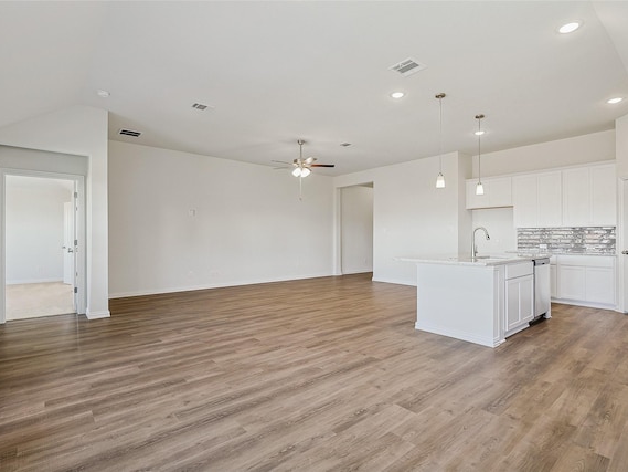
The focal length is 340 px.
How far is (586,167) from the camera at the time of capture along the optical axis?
5.63 meters

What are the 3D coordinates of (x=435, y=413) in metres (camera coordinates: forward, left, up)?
(2.30, -0.83, -1.22)

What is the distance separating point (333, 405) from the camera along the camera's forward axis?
2445 millimetres

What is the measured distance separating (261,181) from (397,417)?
7.30m

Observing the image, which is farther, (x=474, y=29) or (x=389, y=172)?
(x=389, y=172)

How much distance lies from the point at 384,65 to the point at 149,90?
115 inches

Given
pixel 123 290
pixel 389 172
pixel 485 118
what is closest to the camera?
pixel 485 118

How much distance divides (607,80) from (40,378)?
6660mm

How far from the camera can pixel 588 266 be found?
5.58m

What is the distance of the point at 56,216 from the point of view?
9.54 m

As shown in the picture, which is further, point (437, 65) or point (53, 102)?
point (53, 102)

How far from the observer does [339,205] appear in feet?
33.9

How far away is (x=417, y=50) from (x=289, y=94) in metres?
1.73

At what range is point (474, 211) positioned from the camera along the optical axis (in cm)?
764

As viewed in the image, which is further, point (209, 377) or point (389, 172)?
point (389, 172)

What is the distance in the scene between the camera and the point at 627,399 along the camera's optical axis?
2.46 m

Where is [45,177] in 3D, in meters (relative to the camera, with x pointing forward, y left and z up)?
(5.17, 4.01, 0.88)

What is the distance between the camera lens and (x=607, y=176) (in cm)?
541

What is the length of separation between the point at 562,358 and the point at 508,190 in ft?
14.0

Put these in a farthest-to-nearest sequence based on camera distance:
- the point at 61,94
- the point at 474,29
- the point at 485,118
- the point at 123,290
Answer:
1. the point at 123,290
2. the point at 485,118
3. the point at 61,94
4. the point at 474,29

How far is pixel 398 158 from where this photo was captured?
806 cm

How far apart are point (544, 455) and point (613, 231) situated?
17.6 feet

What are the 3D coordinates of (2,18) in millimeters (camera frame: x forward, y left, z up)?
(2525, 2266, 1585)
